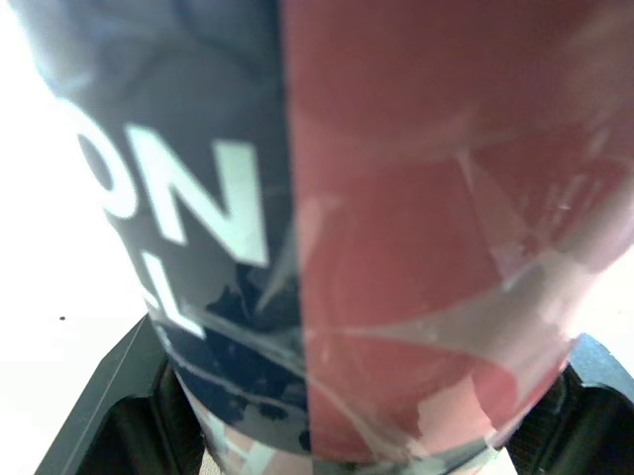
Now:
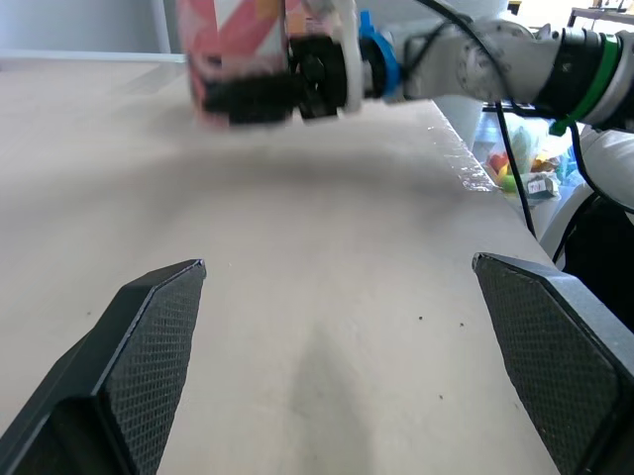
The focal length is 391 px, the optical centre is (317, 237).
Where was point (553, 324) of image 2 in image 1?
on the gripper
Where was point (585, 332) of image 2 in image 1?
on the gripper
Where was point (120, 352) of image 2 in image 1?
on the gripper
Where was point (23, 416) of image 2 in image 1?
on the gripper
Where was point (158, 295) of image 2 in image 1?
on the gripper
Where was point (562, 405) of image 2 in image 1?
on the gripper
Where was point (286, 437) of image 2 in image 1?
out of view
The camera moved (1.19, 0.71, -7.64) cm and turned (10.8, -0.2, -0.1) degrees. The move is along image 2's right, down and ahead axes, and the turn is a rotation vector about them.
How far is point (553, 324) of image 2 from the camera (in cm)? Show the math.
Same point in image 1: it moves with the camera, so can't triangulate
Depth ~ 7.0 cm
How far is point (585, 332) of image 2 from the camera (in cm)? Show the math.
Same point in image 1: it moves with the camera, so can't triangulate
Depth ~ 6.4 cm
